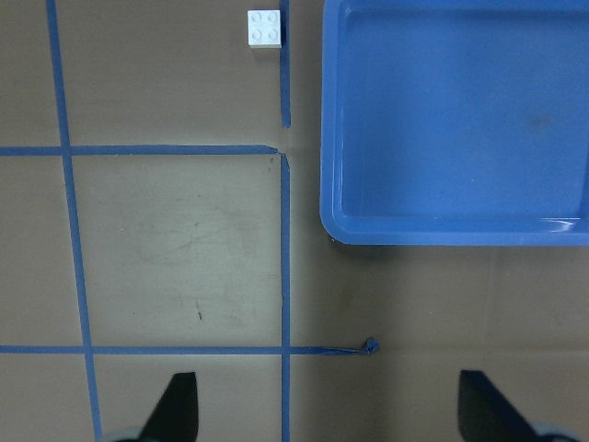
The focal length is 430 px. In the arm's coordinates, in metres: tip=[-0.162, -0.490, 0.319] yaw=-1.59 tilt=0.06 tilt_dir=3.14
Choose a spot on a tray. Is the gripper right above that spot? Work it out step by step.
Tray: at (455, 124)
Where the gripper would land: (309, 224)
Error right in the picture ≈ 0.158 m
Error up in the picture ≈ 0.107 m
Picture right, in the arm's axes = (cos(yaw), sin(yaw)) = (cos(-1.59), sin(-1.59)) = (-0.019, -1.000)
Picture up, in the arm's axes = (-sin(yaw), cos(yaw)) = (1.000, -0.019)
Move = error right · picture right + error up · picture up = 0.158 · (-0.019, -1.000) + 0.107 · (1.000, -0.019) = (0.104, -0.160) m
New position = tip + move = (-0.162, -0.490) + (0.104, -0.160) = (-0.058, -0.650) m
Distance to move = √(0.104² + (-0.160)²) = 0.191 m
Lined up (within 0.02 m)? 0.191 ≥ 0.02, so no
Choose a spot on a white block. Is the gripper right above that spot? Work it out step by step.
White block: at (262, 22)
Where the gripper would land: (309, 224)
Error right in the picture ≈ -0.044 m
Error up in the picture ≈ 0.208 m
Picture right, in the arm's axes = (cos(yaw), sin(yaw)) = (cos(-1.59), sin(-1.59)) = (-0.019, -1.000)
Picture up, in the arm's axes = (-sin(yaw), cos(yaw)) = (1.000, -0.019)
Move = error right · picture right + error up · picture up = -0.044 · (-0.019, -1.000) + 0.208 · (1.000, -0.019) = (0.209, 0.040) m
New position = tip + move = (-0.162, -0.490) + (0.209, 0.040) = (0.047, -0.450) m
Distance to move = √(0.209² + 0.040²) = 0.213 m
Lined up (within 0.02 m)? 0.213 ≥ 0.02, so no
